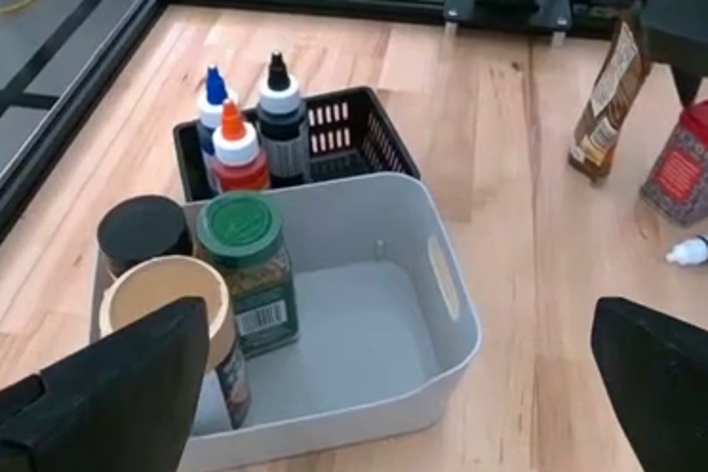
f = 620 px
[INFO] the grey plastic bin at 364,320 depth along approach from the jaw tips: 26.0 cm
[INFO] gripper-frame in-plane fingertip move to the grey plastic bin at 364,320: 0.1 cm to the left, then 14.2 cm down
